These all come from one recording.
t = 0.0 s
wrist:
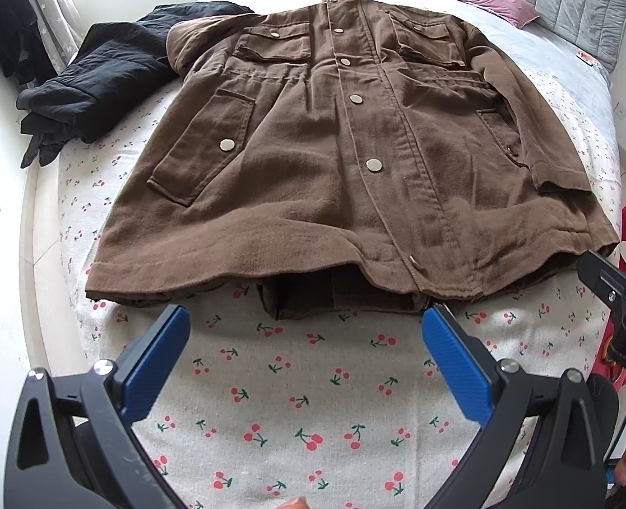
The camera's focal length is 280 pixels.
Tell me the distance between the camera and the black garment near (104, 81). 26.6 centimetres, roughly.
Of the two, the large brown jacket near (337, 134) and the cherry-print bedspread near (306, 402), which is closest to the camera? The cherry-print bedspread is nearer.
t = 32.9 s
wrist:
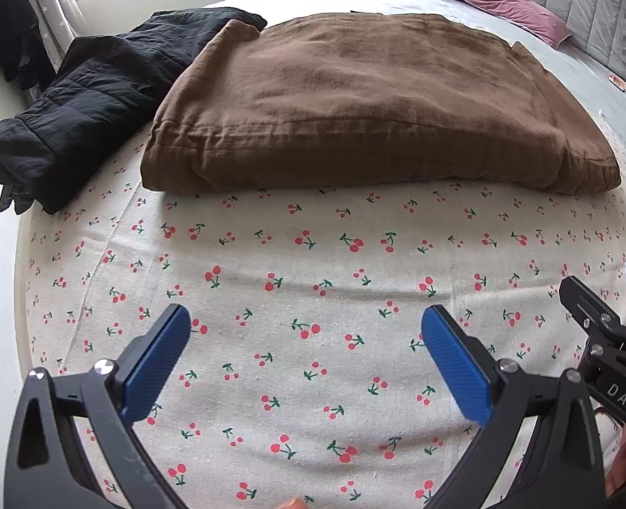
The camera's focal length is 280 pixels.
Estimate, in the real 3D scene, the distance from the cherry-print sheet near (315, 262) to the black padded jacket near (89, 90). About 42.3 centimetres apart.
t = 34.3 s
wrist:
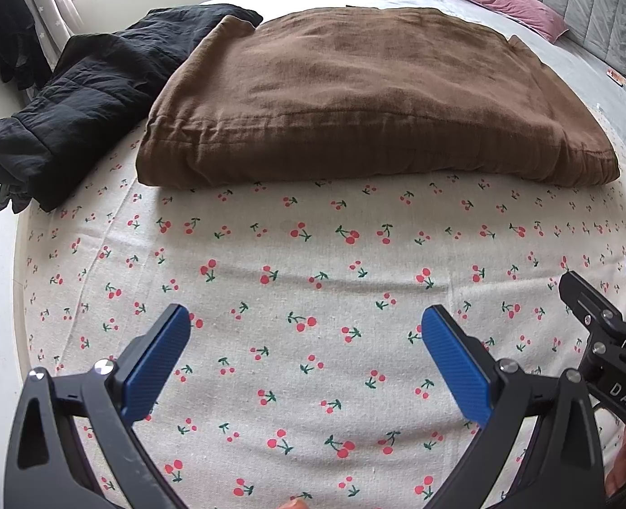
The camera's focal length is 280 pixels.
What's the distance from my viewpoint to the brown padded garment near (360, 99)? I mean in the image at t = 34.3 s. Roughly 18.6 centimetres from the viewpoint.
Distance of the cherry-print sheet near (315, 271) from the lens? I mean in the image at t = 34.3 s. It's about 18.7 centimetres away.
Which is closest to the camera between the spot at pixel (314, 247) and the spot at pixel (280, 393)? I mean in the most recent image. The spot at pixel (280, 393), it seems.
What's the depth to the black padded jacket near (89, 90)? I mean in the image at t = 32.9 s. Close to 25.5 centimetres.
